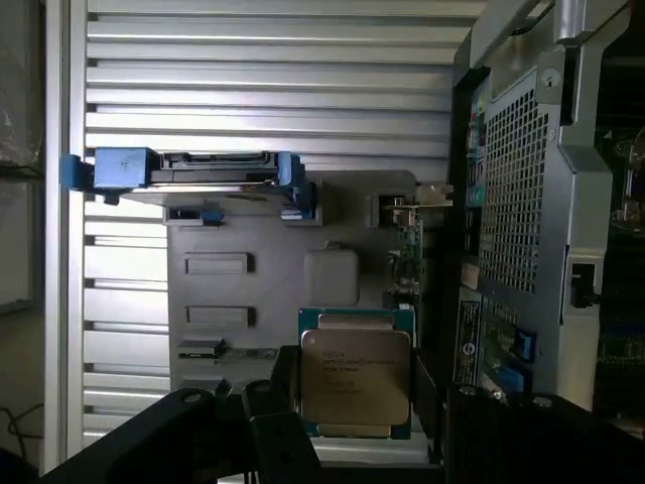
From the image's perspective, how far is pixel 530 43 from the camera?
8.96 inches

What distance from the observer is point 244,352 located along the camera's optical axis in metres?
0.343

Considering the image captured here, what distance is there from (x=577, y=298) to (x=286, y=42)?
0.299 m

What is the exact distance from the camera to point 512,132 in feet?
0.785

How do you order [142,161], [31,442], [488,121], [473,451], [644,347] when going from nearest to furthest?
1. [473,451]
2. [142,161]
3. [488,121]
4. [644,347]
5. [31,442]

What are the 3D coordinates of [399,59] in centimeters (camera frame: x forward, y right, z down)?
(33.8, 6.7, -16.0)

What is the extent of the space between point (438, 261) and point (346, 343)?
0.224m

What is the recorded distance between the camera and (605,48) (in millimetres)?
184

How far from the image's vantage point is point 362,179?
0.339m

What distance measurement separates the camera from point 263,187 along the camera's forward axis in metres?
0.196

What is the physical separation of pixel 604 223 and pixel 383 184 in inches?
7.38

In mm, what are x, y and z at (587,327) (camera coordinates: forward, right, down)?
(175, 118, 36)

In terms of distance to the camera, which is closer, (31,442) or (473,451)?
(473,451)

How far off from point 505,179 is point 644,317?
194 mm

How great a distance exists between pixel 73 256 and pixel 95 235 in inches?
1.11

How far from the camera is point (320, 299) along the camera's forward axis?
8.10 inches

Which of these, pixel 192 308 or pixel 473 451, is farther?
pixel 192 308

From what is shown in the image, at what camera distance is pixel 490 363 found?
287mm

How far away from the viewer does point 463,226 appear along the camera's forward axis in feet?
1.064

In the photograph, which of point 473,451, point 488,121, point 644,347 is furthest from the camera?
point 644,347

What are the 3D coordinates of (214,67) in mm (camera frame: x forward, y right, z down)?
(347, -95, -158)

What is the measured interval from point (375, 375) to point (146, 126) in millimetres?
318

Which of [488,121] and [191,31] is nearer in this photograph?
[488,121]
